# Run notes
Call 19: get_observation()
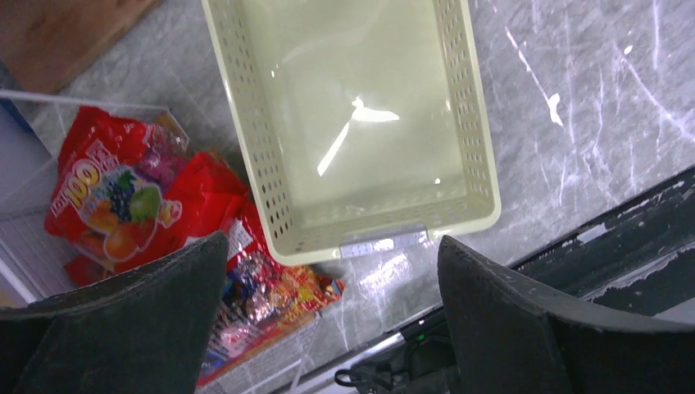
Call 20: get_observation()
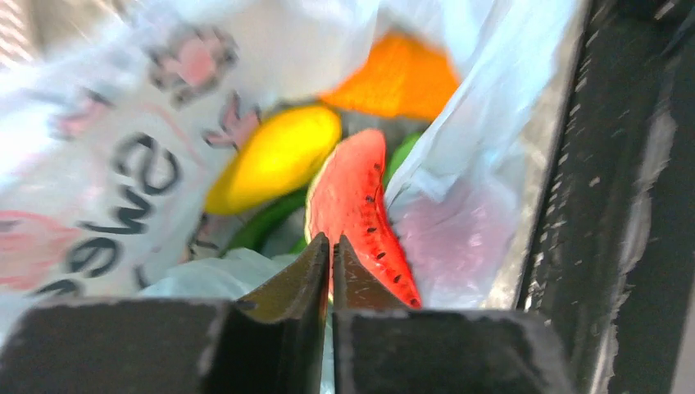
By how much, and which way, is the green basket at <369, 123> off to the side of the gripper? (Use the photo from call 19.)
Right: 2.8 cm.
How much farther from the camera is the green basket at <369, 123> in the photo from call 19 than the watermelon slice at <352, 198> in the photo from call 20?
15.7 cm.
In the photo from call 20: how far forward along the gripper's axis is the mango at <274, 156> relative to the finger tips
9.8 cm.
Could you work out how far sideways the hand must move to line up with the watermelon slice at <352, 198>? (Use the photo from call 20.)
Right: 0.9 cm.
